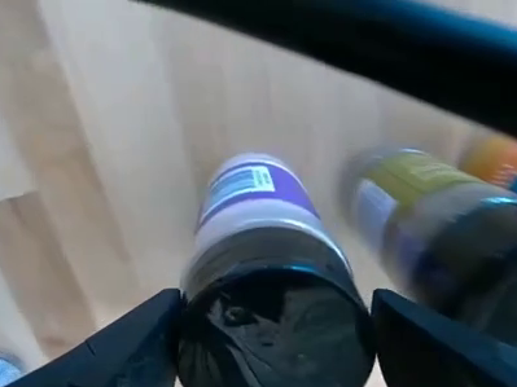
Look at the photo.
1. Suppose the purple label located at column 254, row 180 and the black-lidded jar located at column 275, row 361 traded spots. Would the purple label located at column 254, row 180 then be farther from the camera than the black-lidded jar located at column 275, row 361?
no
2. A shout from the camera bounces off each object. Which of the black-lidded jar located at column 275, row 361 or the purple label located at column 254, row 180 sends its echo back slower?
the purple label
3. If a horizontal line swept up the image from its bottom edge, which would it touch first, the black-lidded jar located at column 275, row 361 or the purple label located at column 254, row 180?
the black-lidded jar
